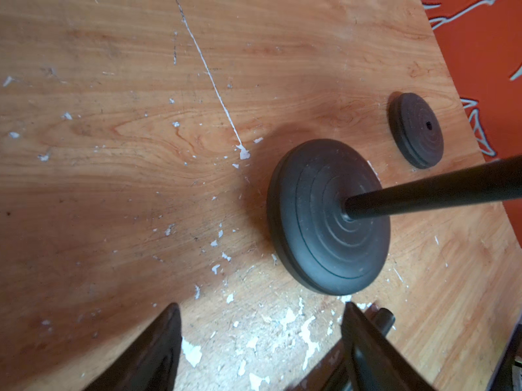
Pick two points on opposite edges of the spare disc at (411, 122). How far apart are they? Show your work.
True span ≈ 10.7 cm
Edges: (398, 95), (433, 165)
Span in the image = √((433 − 398)² + (165 − 95)²) = 78 px
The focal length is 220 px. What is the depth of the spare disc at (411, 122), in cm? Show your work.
Distance = focal length × true span ÷ span in the image = 220 × 10.7 ÷ 78 = 30.2 cm
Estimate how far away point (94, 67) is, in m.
0.151
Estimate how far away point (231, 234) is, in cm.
17.1
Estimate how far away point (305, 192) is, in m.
0.147
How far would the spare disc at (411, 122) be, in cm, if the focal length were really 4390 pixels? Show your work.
Distance = focal length × true span ÷ span in the image = 4390 × 10.7 ÷ 78 = 602.2 cm
